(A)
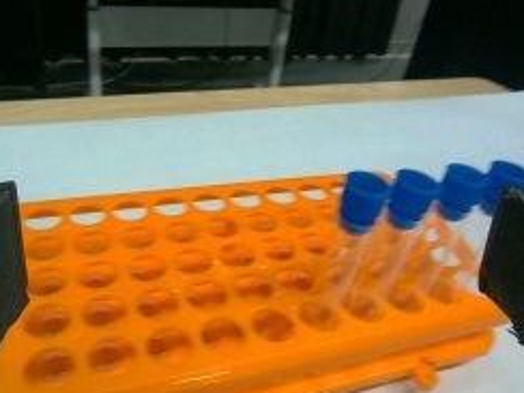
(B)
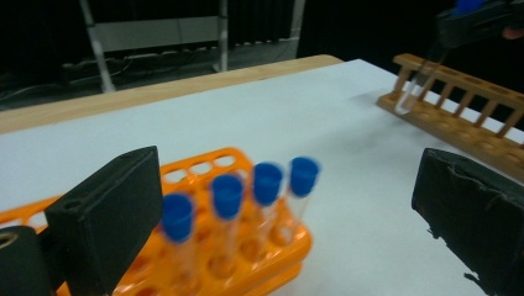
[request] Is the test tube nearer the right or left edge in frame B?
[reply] Left.
